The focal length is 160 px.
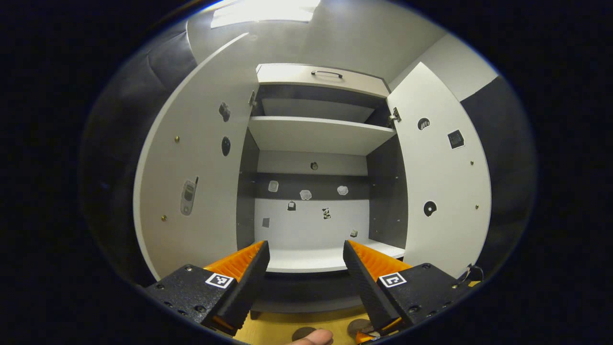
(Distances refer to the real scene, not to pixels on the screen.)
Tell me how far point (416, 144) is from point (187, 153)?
48.8cm

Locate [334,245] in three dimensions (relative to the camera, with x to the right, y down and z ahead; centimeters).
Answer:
(11.7, 32.3, 56.4)

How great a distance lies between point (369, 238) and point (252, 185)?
0.550 metres

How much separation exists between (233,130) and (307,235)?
0.512m

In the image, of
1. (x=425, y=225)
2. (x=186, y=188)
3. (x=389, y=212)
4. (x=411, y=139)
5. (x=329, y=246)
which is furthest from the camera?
(x=329, y=246)

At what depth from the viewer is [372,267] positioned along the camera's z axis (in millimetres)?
87

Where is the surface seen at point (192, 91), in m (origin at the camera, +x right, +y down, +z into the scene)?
(-0.138, -0.117, 0.120)

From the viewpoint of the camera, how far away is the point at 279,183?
1.991 ft

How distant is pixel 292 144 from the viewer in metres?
0.575

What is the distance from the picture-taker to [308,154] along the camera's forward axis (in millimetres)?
645

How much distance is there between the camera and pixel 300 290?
15.80 inches

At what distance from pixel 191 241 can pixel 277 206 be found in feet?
1.502

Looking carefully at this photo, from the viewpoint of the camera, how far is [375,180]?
57.7 cm

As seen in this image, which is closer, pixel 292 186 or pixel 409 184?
pixel 409 184

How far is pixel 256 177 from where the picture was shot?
0.602 metres

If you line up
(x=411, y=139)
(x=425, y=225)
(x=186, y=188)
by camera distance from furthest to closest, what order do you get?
(x=411, y=139) → (x=425, y=225) → (x=186, y=188)

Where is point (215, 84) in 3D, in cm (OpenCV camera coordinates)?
(-14.1, -16.2, 16.7)

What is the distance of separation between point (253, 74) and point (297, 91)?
17.7 cm

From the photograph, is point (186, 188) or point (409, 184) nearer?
point (186, 188)

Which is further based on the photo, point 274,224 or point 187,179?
point 274,224

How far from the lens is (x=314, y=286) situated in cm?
42.5

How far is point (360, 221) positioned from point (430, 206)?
369mm

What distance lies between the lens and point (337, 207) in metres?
0.610
